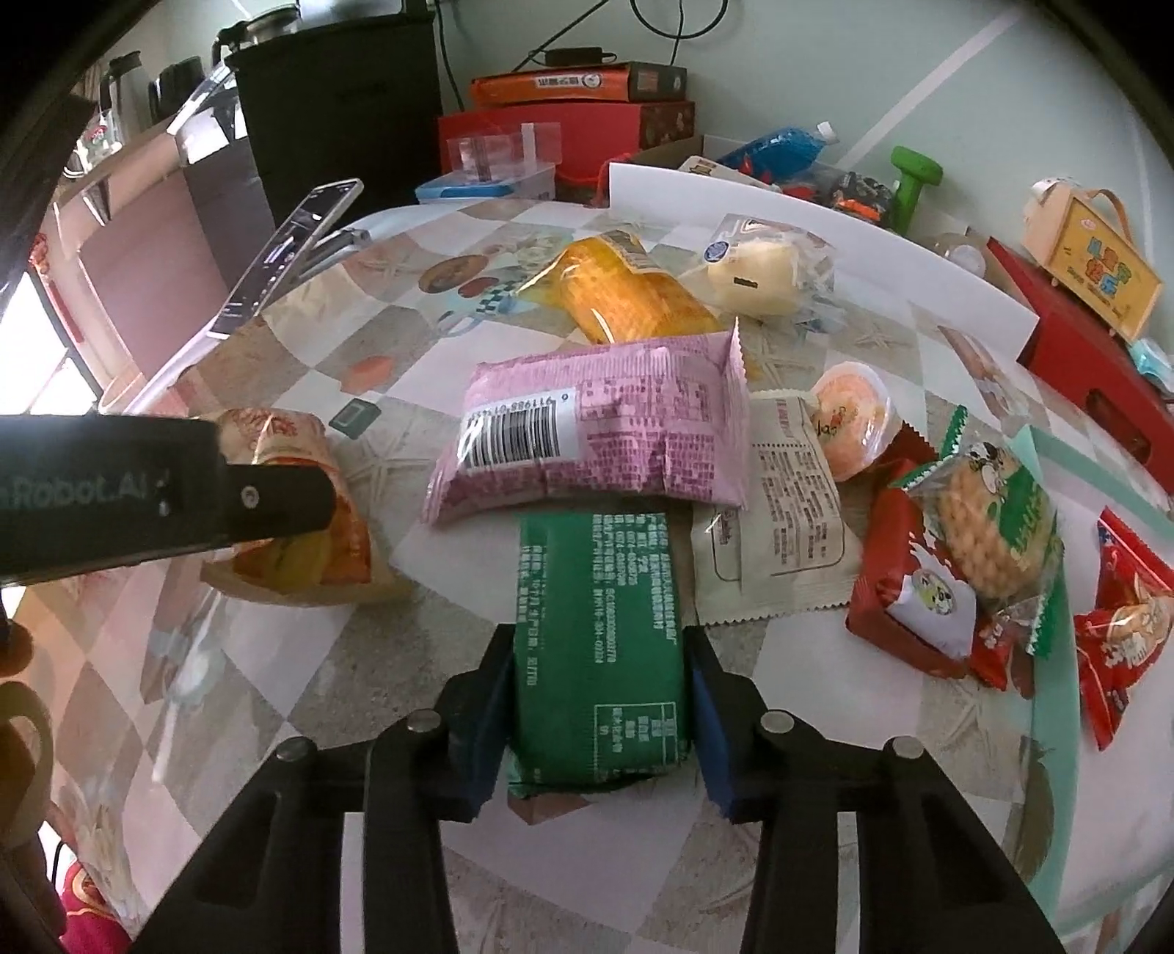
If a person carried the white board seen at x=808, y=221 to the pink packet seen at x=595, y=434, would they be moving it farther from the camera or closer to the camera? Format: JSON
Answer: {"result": "closer"}
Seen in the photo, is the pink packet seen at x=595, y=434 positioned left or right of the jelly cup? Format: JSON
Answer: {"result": "left"}
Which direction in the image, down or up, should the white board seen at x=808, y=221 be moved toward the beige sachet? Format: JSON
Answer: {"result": "down"}
